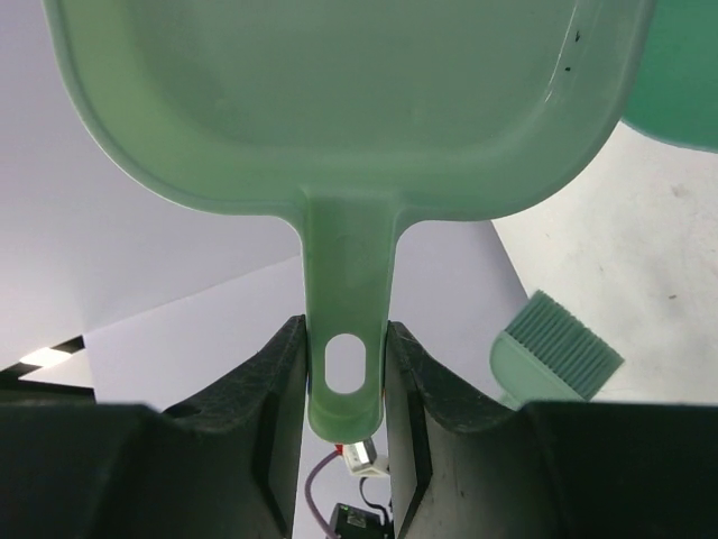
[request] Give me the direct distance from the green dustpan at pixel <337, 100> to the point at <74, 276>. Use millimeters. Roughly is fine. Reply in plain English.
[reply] Around 783 mm.
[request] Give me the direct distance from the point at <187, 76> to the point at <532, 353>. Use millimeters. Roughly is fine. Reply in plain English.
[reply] Around 464 mm.
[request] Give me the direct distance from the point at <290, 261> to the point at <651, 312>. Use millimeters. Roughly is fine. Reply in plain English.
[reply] Around 692 mm.
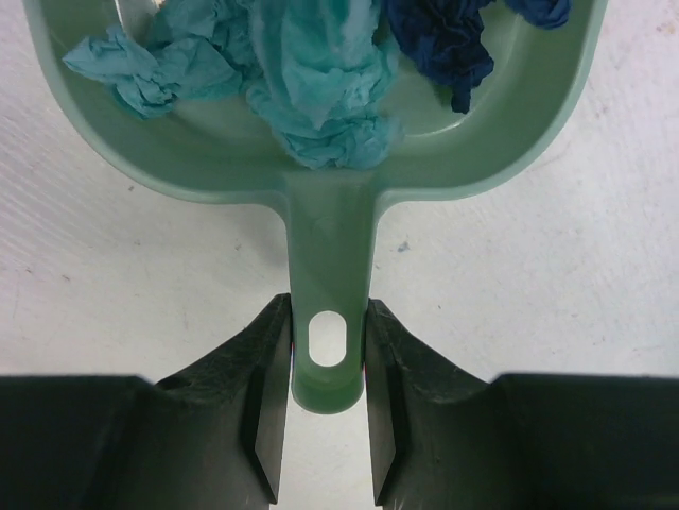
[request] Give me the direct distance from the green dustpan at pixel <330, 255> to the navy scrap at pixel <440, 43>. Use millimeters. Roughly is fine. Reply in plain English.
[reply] Around 66 mm.
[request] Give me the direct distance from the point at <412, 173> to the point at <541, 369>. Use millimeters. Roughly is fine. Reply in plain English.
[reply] Around 187 mm.
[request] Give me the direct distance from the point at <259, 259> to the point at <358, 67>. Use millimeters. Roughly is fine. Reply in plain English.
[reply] Around 86 mm.
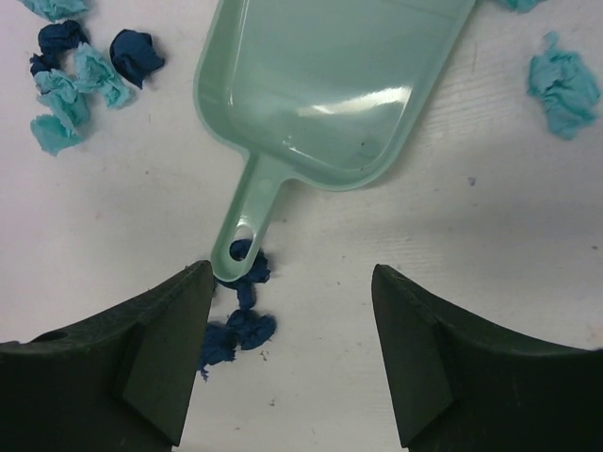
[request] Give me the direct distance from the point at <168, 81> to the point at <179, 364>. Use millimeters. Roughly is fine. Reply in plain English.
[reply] Around 230 mm.
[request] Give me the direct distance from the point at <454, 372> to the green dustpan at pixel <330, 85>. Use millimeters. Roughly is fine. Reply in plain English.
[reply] Around 196 mm.
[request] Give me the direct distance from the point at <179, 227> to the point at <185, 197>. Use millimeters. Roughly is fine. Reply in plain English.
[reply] Around 26 mm.
